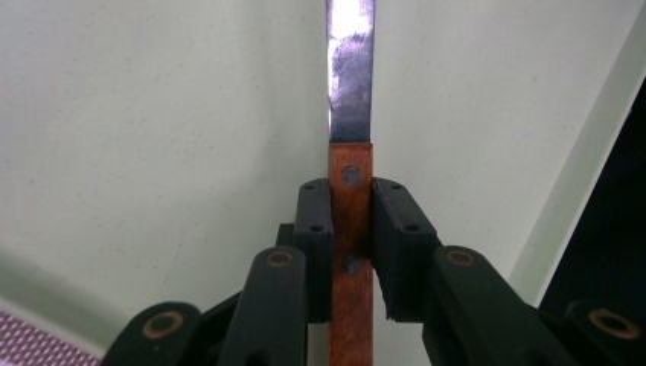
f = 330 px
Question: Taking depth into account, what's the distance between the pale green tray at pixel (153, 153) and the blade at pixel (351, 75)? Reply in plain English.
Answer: I'd say 7.4 centimeters.

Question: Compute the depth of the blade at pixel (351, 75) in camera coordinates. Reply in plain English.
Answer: About 9.2 centimeters.

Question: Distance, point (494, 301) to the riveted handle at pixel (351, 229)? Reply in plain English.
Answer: About 5.2 centimeters.

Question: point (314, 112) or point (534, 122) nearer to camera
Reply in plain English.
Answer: Point (314, 112) is closer.

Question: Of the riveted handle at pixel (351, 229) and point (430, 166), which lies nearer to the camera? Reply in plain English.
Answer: Pretty sure it's the riveted handle at pixel (351, 229).

